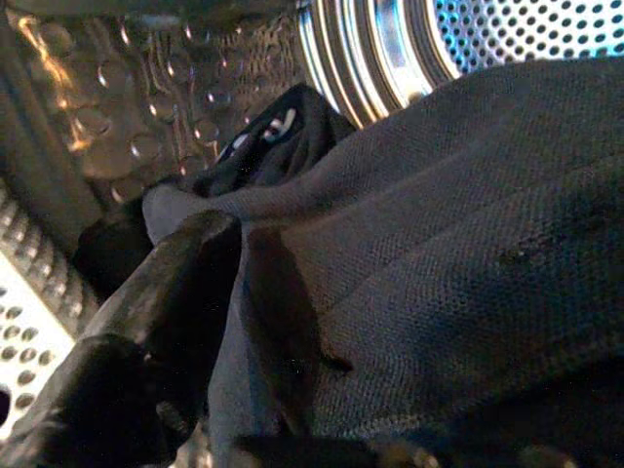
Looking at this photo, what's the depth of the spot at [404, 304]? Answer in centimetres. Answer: Around 6.9 cm.
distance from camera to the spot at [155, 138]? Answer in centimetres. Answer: Roughly 32.9 cm.
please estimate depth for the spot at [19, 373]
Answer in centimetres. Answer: Approximately 11.9 cm.
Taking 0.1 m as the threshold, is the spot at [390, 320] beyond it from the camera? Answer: Nope
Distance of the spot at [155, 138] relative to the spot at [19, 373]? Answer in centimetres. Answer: Looks like 24.3 cm.
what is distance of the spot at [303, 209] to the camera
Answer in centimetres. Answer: Approximately 11.0 cm.
